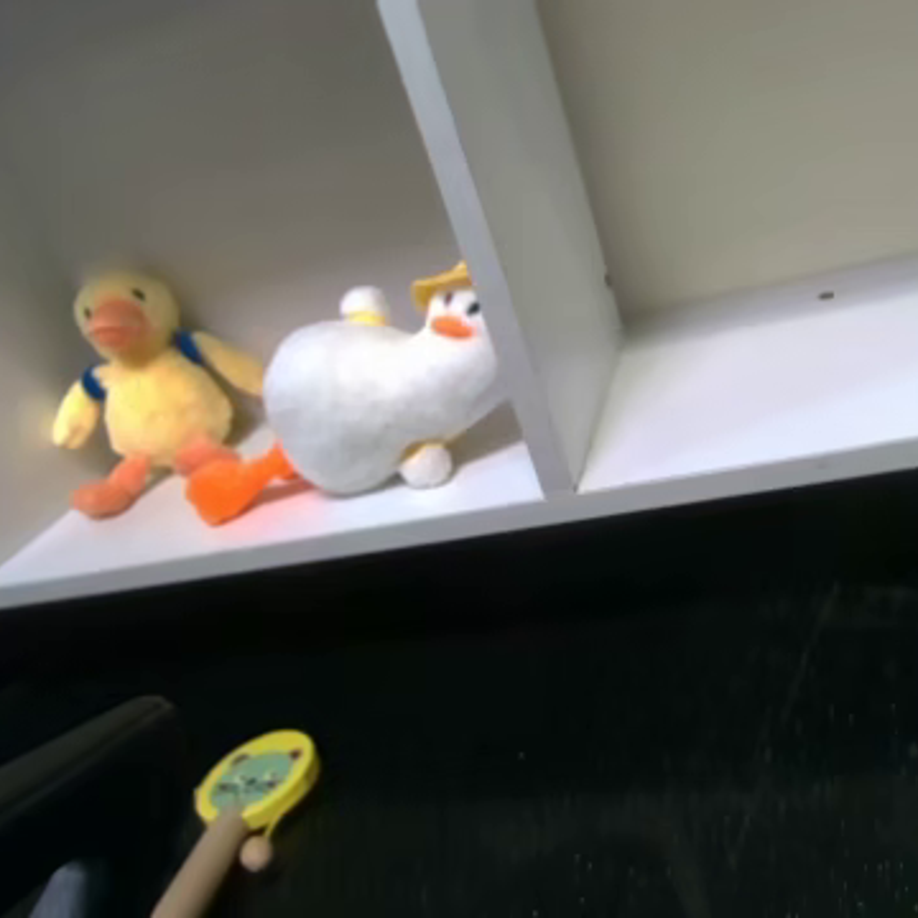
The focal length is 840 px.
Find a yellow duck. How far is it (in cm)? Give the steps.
Location: (156, 386)
Edge pixels: (73, 387), (231, 414)
Size in pixels = √((231 − 73)² + (414 − 387)²) = 160 px
Real size ≈ 8.6 cm
Depth = focal length × real size ÷ size in pixels = 840 × 8.6 ÷ 160 = 45.1 cm
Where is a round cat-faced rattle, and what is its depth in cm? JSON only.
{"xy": [263, 779], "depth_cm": 33.9}
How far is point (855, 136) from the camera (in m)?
0.423
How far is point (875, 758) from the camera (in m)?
0.284
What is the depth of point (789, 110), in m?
0.420
